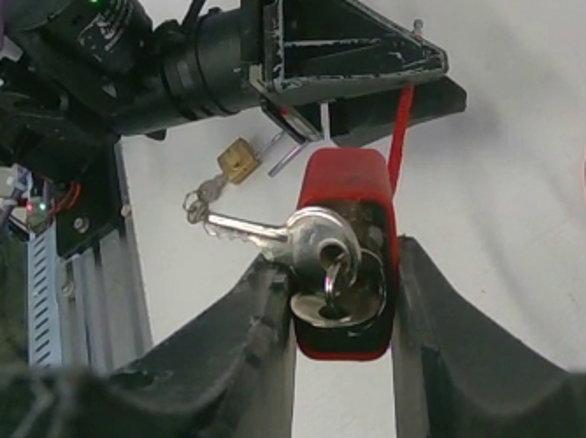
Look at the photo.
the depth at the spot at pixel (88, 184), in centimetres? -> 62.9 cm
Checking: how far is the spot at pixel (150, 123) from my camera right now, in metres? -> 0.422 m
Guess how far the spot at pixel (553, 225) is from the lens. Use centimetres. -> 37.1 cm
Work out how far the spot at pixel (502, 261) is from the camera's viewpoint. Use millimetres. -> 380 mm
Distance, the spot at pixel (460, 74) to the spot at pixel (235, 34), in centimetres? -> 16.7 cm
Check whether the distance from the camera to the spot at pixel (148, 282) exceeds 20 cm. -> yes
